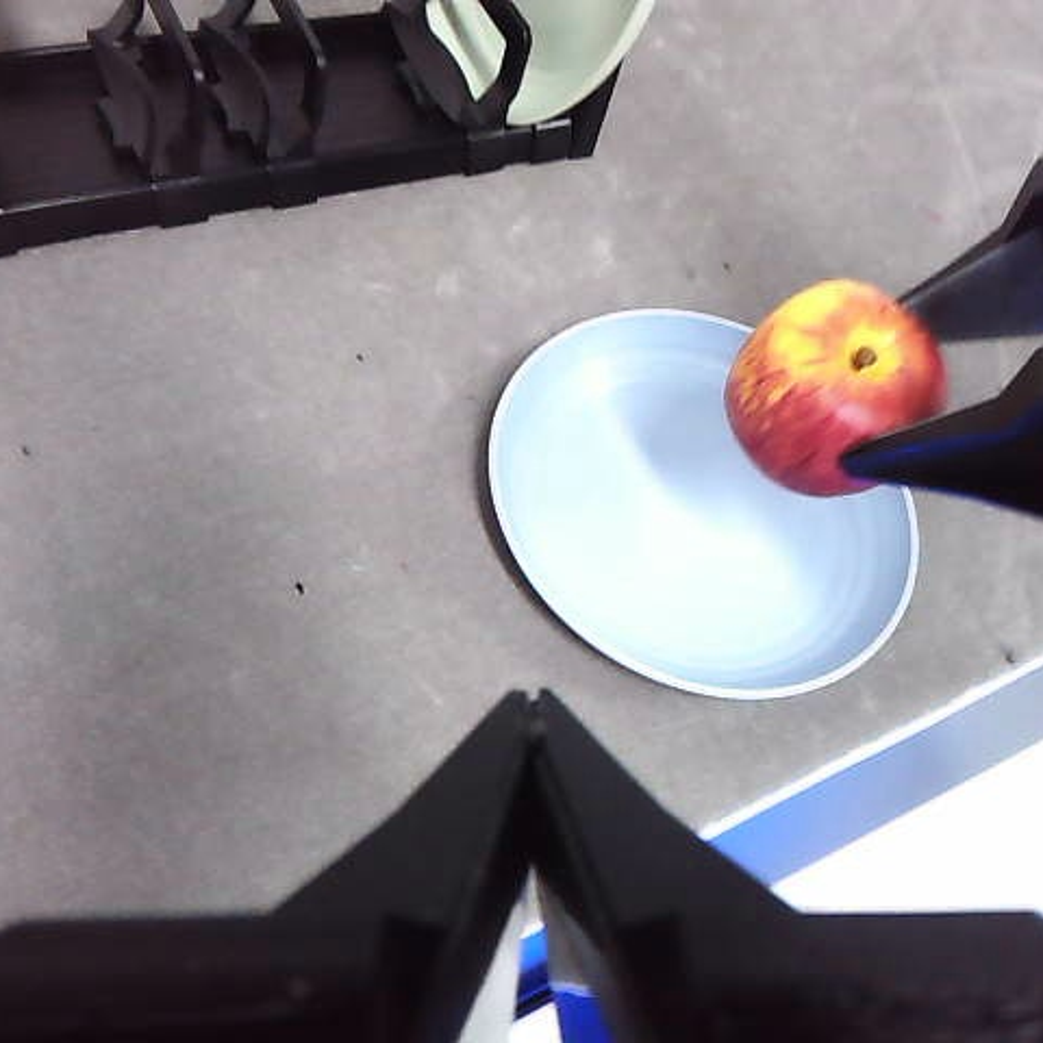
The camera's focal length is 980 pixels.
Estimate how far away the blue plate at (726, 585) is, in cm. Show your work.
Real span ≈ 19.3 cm
Opposite edges: (535, 353), (848, 670)
Span in the image = sqrt((848 - 535)^2 + (670 - 353)^2) = 445 px
Distance from the camera = focal length * real span / span in the image = 980 * 19.3 / 445 = 42.5 cm
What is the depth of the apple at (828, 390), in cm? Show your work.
Real span ≈ 7.3 cm
Opposite edges: (759, 466), (903, 309)
Span in the image = sqrt((903 - 759)^2 + (466 - 309)^2) = 213 px
Distance from the camera = focal length * real span / span in the image = 980 * 7.3 / 213 = 33.6 cm
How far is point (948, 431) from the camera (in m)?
0.31
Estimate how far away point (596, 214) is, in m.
0.54
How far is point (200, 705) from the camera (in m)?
0.36
